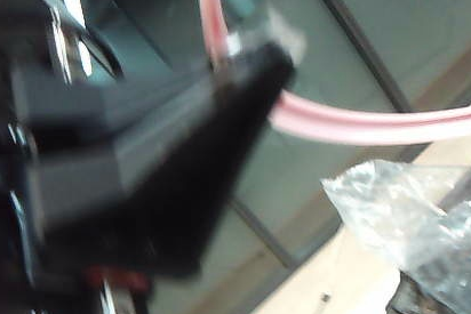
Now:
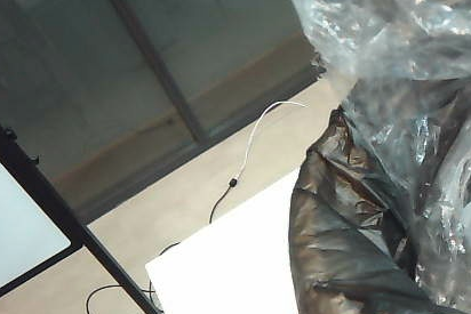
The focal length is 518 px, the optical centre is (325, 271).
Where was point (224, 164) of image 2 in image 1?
[314, 282]
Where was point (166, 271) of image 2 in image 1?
out of view
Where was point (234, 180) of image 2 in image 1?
[326, 296]
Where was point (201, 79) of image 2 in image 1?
[282, 212]
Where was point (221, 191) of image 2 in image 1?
[315, 308]
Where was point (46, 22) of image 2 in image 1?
hidden
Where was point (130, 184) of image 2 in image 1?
out of view
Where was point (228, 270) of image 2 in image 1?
out of view
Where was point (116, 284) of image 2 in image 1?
out of view
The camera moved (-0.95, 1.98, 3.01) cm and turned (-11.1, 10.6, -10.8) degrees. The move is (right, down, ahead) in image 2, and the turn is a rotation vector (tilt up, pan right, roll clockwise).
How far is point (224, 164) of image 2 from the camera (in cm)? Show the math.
In image 1: (314, 282)
Lens distortion: small
With the camera's turn undone = (314, 282) rotated by (11.1, -10.6, 10.8) degrees = (224, 169)
Disparity in y = 169 - 164 = 5 px, too small to triangulate
Depth ≈ 256.3 cm
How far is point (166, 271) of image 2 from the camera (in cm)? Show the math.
In image 1: out of view, so can't triangulate
Depth ≈ 67.0 cm
